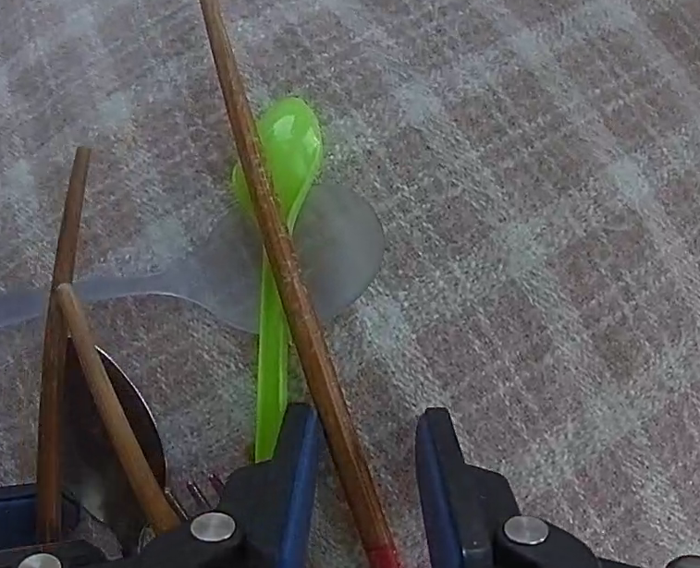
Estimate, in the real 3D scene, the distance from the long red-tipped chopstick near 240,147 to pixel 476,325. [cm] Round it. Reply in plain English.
Roughly 7 centimetres in a straight line.
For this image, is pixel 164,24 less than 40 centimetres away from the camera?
yes
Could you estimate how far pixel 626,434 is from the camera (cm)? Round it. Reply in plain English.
It's about 13 centimetres away.
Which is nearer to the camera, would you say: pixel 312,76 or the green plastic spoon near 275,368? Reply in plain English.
The green plastic spoon near 275,368 is the nearer one.
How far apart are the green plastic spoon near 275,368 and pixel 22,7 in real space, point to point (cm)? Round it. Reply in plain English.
About 18 centimetres.
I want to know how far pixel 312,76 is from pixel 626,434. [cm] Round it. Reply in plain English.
Roughly 13 centimetres.
